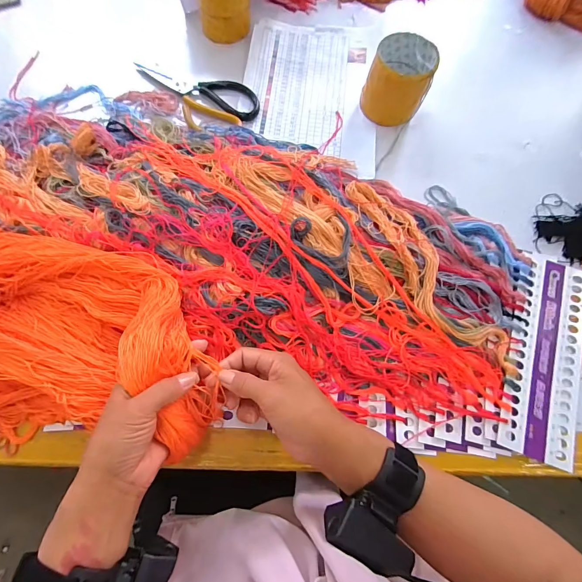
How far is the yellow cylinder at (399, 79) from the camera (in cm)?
48.3
